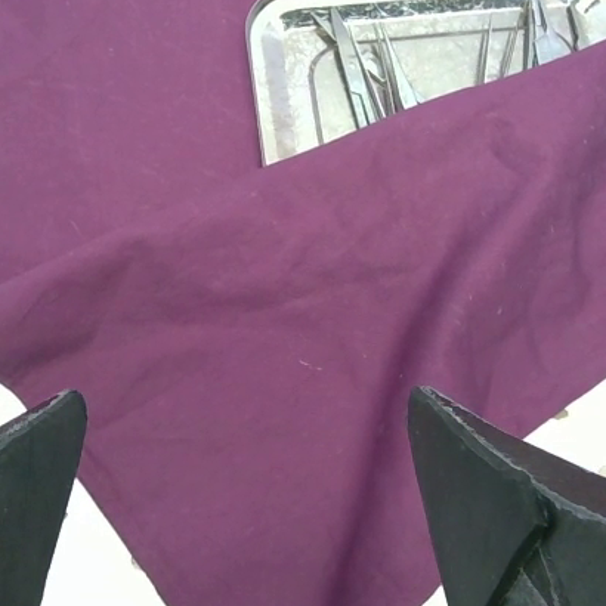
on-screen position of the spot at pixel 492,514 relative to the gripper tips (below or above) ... below
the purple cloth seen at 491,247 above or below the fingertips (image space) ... above
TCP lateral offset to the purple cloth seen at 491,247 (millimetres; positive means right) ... +132
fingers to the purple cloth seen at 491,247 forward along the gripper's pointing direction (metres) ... 0.16
